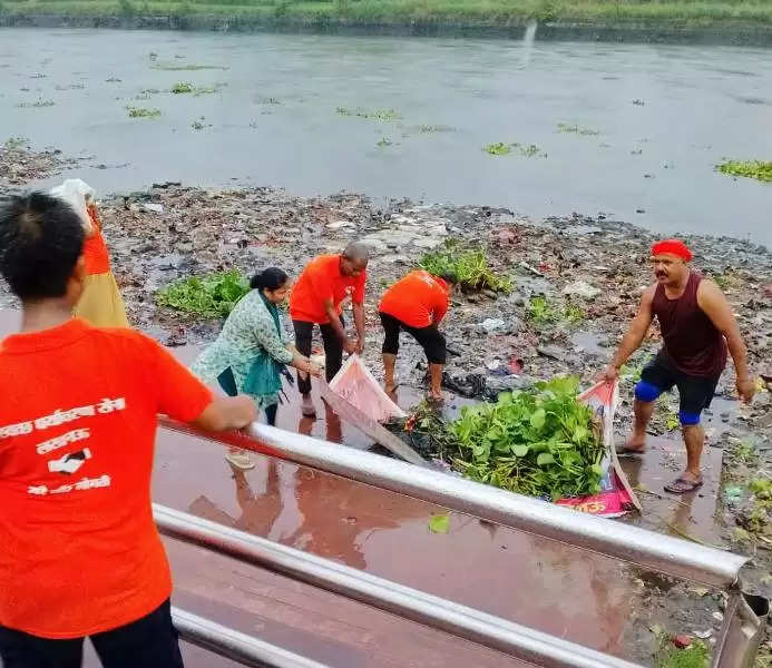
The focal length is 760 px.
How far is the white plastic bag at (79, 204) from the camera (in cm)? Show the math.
Opposite edges: (51, 188), (92, 230)
Real span ≈ 34.0 cm
Apparent span = √((92 - 51)² + (230 - 188)²) = 59 px
Distance from the camera = focal length · real span / apparent span = 760 · 34.0 / 59 = 438.0 cm
